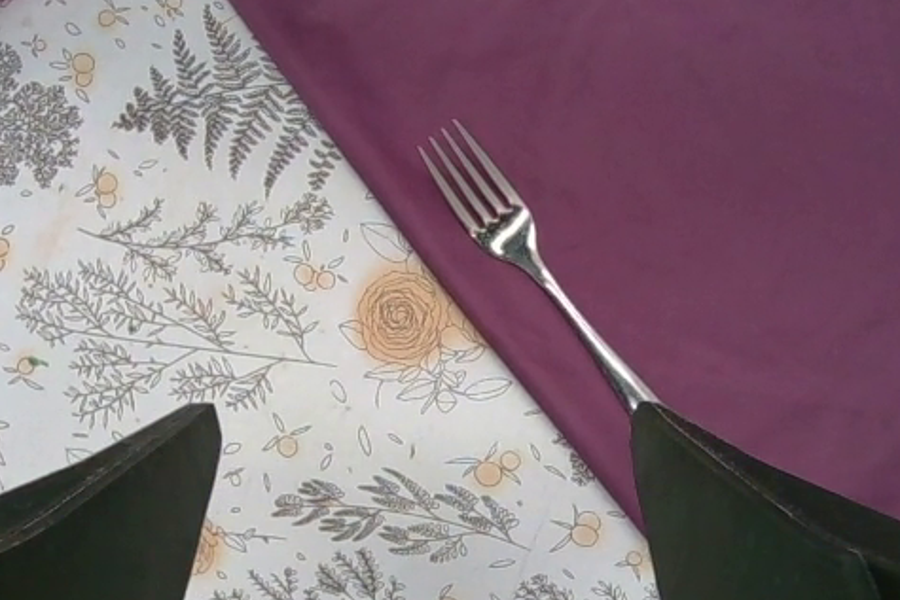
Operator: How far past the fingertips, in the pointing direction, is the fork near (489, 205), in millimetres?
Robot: That'd be 165 mm.
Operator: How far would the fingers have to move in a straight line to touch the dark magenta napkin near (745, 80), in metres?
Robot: The dark magenta napkin near (745, 80) is 0.245 m away.
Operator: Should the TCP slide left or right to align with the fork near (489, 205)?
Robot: The answer is right.
